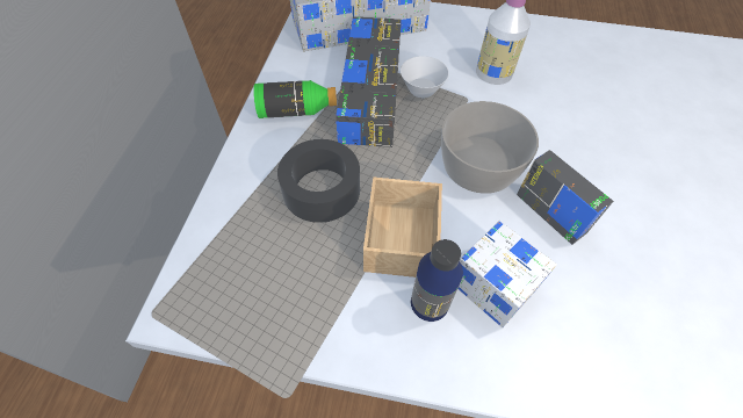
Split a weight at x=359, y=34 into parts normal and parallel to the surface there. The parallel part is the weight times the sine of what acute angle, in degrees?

around 0°

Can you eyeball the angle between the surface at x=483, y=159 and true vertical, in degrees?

around 90°

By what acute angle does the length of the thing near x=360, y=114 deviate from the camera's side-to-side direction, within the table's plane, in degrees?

around 86°

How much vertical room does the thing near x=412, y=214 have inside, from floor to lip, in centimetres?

around 5.6 cm

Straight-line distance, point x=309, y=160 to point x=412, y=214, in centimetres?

around 17.2 cm

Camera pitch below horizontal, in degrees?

around 56°

